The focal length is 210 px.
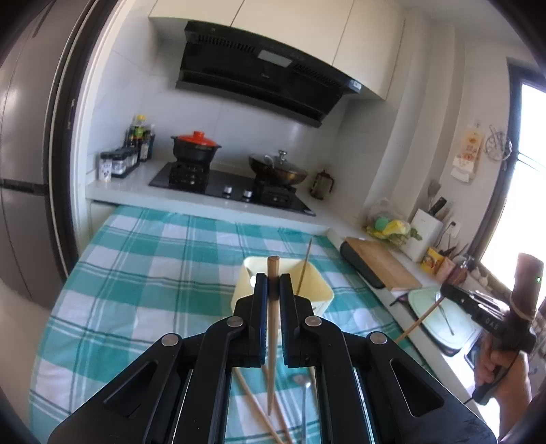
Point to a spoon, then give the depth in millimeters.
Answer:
(304,393), 284 millimeters

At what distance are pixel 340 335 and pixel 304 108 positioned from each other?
1.261 metres

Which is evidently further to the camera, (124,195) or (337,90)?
(337,90)

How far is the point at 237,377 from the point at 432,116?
135.9 cm

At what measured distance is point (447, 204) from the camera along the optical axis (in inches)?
33.02

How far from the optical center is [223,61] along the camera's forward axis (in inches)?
30.91

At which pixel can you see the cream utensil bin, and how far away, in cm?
[322, 294], 40.0 cm

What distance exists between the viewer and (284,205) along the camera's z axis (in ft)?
3.242

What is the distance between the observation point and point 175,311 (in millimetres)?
366

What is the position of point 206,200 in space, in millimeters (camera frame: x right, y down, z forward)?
(-240, -95, 760)

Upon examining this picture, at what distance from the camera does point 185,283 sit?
0.445m

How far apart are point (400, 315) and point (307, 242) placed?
461 mm

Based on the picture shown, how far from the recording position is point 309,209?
1.035 meters

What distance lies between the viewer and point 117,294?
1.091 ft

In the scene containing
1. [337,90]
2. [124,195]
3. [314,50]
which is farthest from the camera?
[337,90]

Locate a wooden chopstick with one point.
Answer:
(271, 342)

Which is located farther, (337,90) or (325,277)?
(337,90)

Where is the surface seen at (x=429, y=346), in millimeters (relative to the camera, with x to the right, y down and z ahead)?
(426, 325, 378)

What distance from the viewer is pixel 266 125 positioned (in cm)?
118.3

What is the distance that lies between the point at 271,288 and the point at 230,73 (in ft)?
3.658
